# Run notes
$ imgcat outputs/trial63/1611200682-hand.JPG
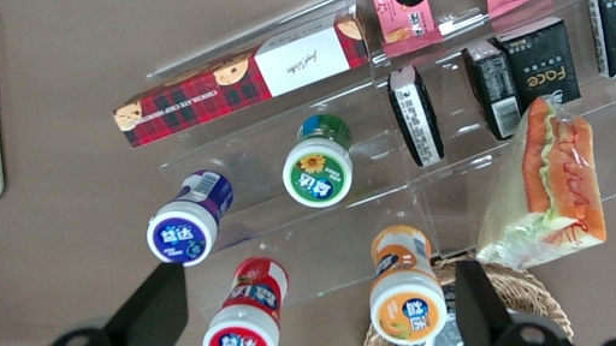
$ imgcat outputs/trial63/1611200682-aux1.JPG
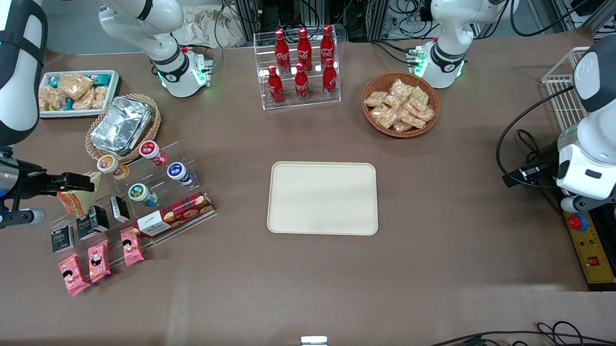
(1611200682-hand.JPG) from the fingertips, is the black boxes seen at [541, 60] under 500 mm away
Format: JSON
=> {"result": true}
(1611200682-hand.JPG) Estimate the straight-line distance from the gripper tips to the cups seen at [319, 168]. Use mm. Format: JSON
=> {"result_mm": 209}
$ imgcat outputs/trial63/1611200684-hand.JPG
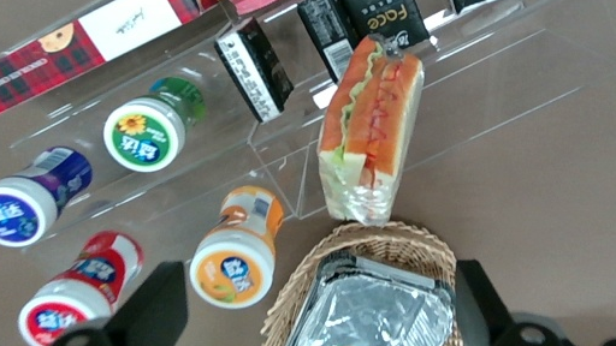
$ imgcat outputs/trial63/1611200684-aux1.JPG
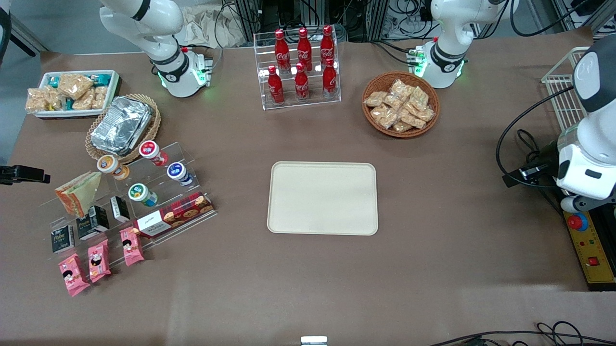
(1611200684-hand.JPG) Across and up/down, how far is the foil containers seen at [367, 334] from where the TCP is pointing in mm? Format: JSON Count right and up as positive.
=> {"right_mm": 23, "up_mm": -260}
